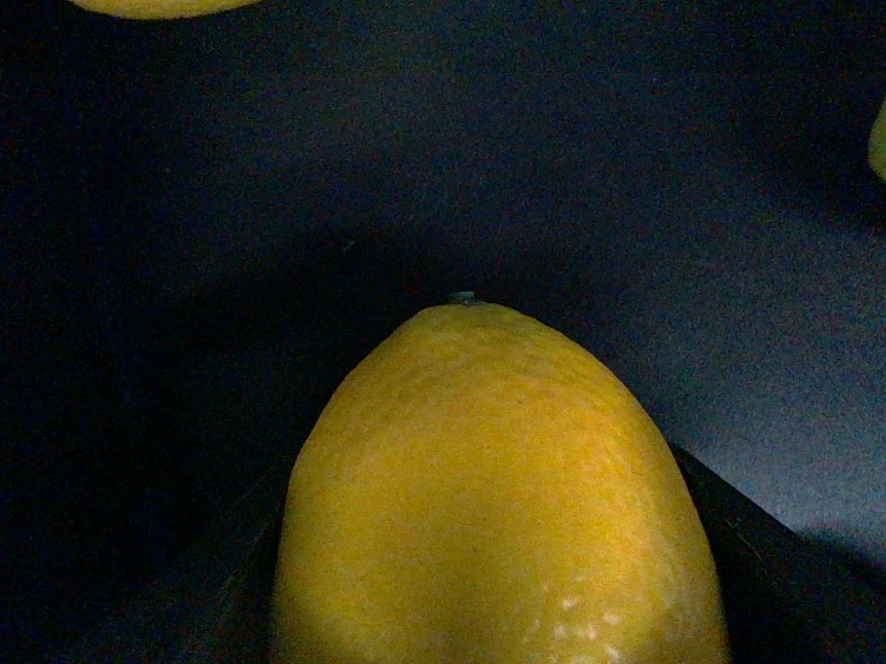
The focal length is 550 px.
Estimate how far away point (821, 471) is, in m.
0.109
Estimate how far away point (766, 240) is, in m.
0.115
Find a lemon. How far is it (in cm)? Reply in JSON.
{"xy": [485, 484], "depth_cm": 6.4}
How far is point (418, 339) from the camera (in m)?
0.080
